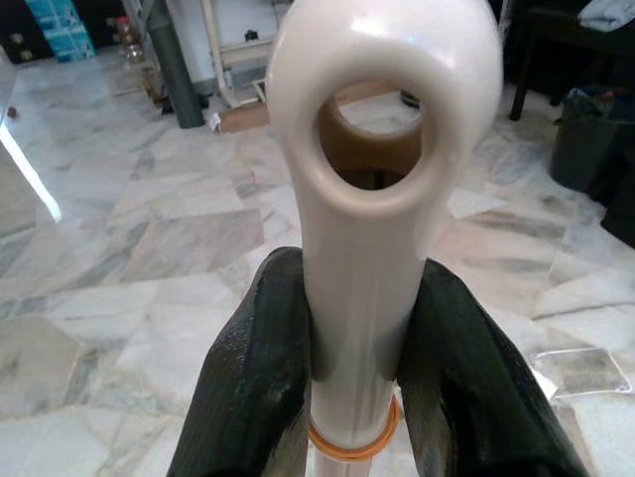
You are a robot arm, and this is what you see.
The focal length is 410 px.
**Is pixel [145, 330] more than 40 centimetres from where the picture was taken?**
Yep.

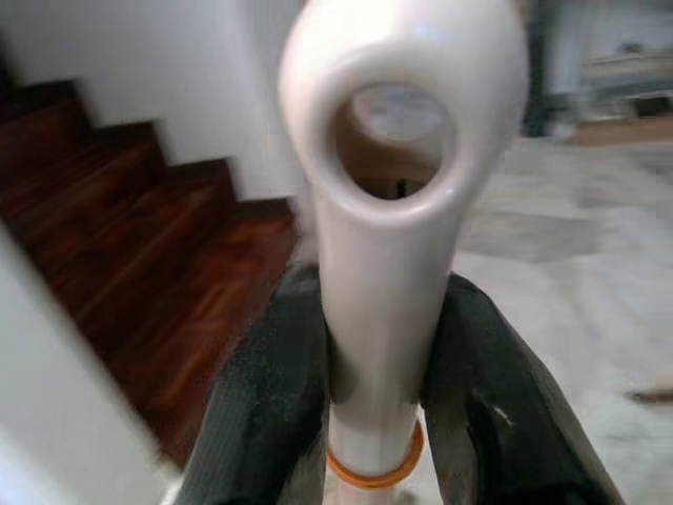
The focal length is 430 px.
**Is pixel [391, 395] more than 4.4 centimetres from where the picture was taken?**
Yep.

